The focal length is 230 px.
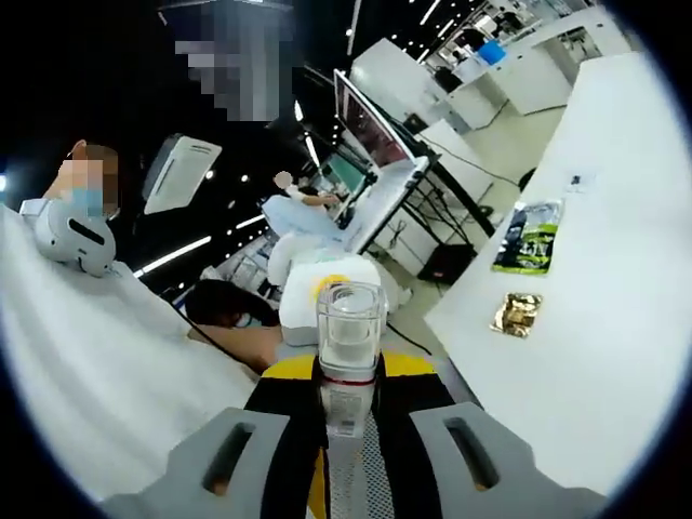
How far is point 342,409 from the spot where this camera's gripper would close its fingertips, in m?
0.042

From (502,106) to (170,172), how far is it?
4.405m

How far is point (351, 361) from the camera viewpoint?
0.088 meters

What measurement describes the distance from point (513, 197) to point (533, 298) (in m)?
1.630

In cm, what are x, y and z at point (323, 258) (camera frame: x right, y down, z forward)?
(-1.5, 0.3, 14.3)

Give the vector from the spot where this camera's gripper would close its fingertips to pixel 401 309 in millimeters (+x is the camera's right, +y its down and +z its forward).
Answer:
(427, 393, 1670)

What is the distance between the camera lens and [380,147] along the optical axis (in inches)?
19.77

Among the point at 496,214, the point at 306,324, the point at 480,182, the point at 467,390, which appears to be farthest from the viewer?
the point at 480,182

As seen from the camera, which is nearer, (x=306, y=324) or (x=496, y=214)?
(x=306, y=324)

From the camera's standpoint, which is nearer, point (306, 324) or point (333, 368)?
point (333, 368)

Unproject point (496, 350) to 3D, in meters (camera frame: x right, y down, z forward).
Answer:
(0.188, 0.121, 0.226)

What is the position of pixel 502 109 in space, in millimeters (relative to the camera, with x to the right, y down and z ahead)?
(2377, -2240, 2381)

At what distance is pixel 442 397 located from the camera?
0.063 metres

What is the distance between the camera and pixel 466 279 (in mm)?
367

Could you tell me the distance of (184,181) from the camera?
6.917 ft

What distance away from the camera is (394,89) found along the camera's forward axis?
130.69 inches

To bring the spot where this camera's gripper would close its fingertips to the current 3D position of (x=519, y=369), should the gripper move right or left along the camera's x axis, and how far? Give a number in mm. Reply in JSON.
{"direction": "right", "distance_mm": 184}

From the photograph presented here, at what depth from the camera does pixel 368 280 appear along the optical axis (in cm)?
14.2

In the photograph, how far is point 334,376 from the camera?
0.089 meters

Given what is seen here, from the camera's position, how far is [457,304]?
0.345 metres

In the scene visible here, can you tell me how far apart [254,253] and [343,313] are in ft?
16.832

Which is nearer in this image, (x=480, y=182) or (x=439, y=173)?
(x=439, y=173)

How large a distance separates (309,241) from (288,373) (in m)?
0.110

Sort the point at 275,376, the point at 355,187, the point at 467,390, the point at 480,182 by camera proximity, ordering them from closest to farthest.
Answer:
1. the point at 275,376
2. the point at 467,390
3. the point at 355,187
4. the point at 480,182

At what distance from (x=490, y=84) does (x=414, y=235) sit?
2.791 m

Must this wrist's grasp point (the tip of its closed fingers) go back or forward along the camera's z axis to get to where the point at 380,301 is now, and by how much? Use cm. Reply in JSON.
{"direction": "back", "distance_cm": 3.8}

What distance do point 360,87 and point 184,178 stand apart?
3.867m
